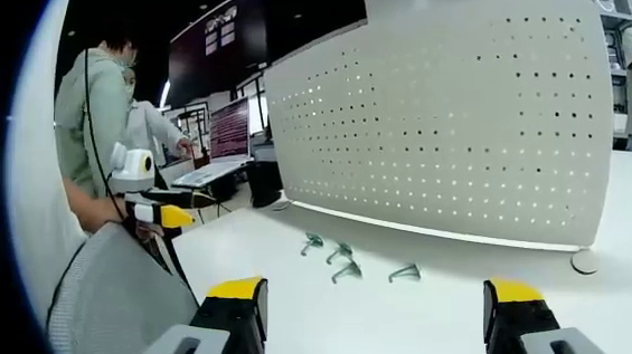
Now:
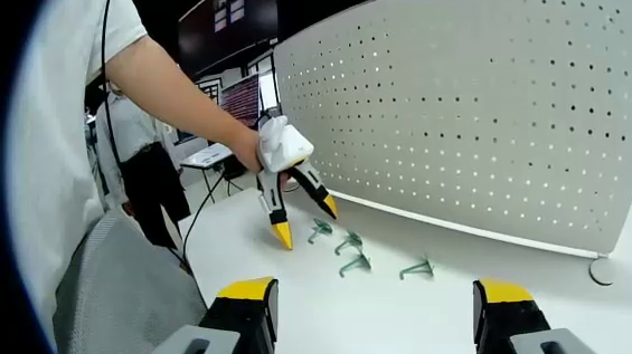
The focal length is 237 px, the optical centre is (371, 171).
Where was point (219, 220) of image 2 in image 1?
[211, 238]
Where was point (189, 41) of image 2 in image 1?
[180, 63]
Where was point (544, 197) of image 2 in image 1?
[519, 198]
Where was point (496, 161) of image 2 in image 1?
[472, 169]
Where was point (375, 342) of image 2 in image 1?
[369, 338]
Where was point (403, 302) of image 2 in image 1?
[393, 301]
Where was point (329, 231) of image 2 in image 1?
[320, 244]
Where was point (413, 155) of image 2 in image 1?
[396, 170]
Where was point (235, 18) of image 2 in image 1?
[225, 42]
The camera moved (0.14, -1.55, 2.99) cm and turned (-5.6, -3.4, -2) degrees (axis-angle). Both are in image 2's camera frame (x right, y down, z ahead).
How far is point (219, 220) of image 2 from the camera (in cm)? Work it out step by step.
Match in image 1: (211, 238)
Lens distortion: too large to triangulate
Estimated depth ~ 47.3 cm
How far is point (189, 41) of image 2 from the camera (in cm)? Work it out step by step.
Match in image 1: (180, 63)
Lens distortion: too large to triangulate
Estimated depth ~ 66.0 cm
